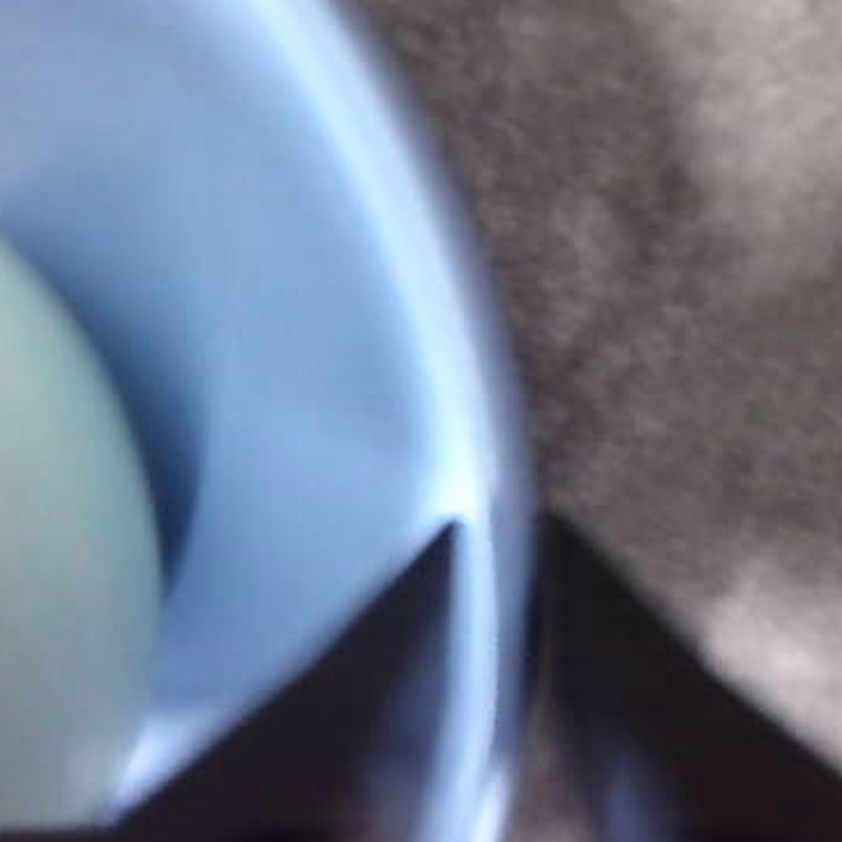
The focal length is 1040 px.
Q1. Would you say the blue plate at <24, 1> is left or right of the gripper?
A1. From what I can see, left.

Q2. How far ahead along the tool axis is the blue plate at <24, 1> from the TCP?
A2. Approx. 1.2in.

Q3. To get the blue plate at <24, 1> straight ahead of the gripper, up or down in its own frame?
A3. It's up in the gripper's frame.

